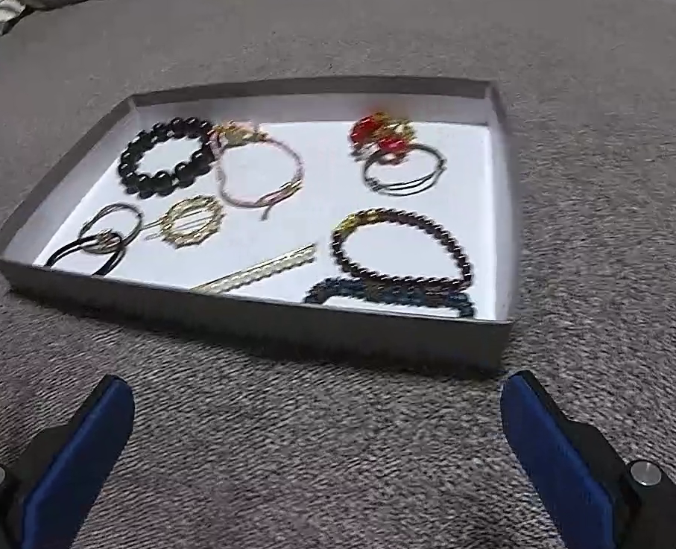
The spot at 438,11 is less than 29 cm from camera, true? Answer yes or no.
No
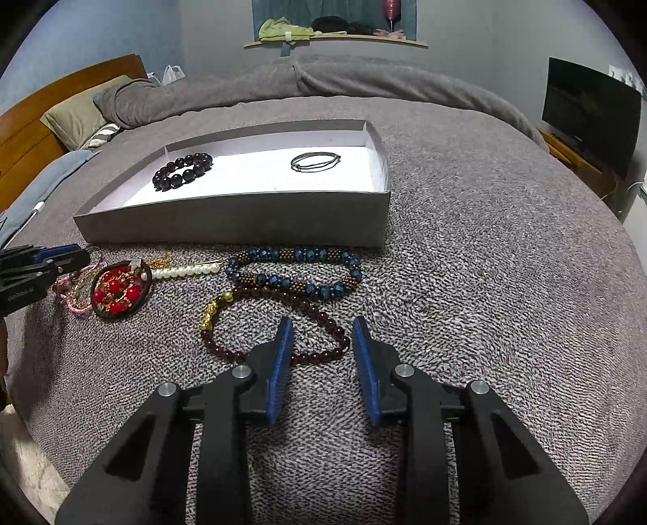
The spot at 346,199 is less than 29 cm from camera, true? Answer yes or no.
Yes
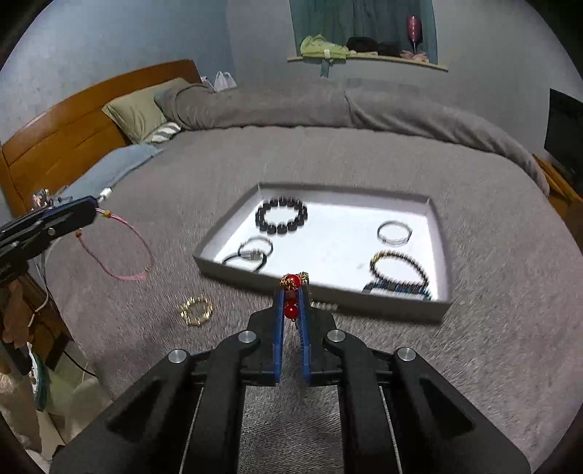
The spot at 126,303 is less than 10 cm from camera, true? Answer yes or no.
No
